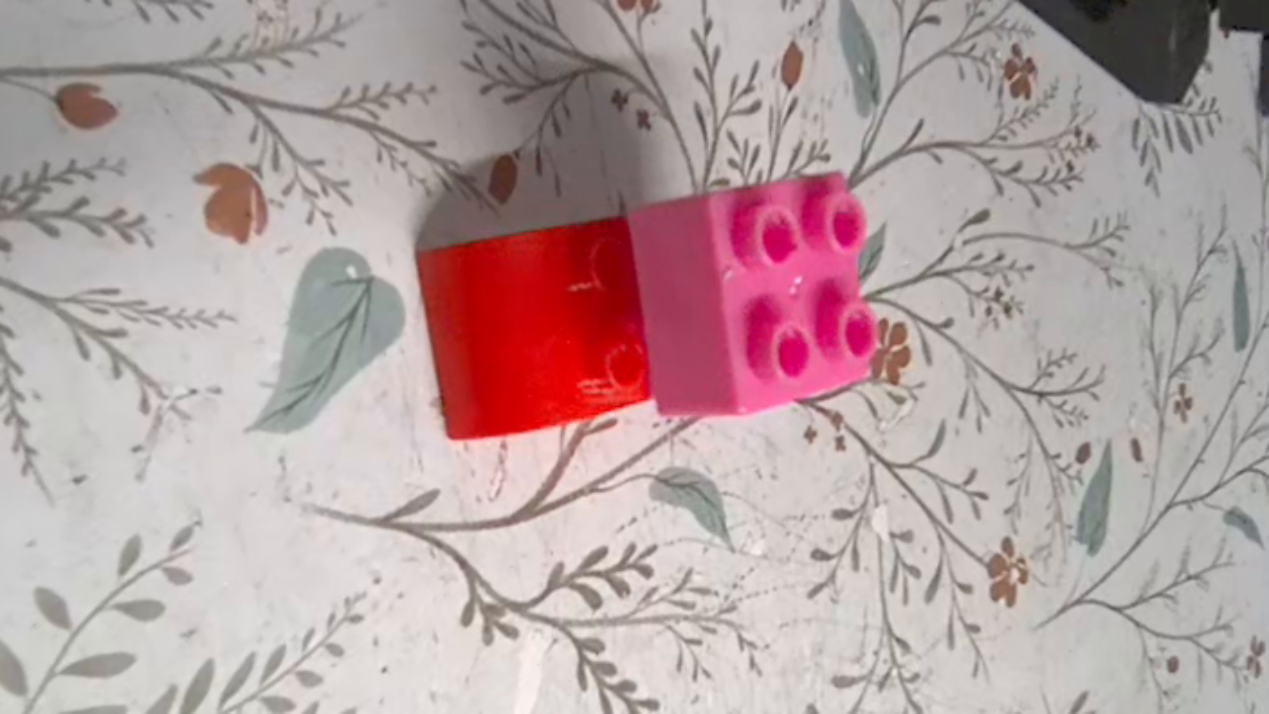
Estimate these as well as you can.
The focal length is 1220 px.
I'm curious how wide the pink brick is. ~1.4 inches
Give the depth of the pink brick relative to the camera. ~7.1 inches
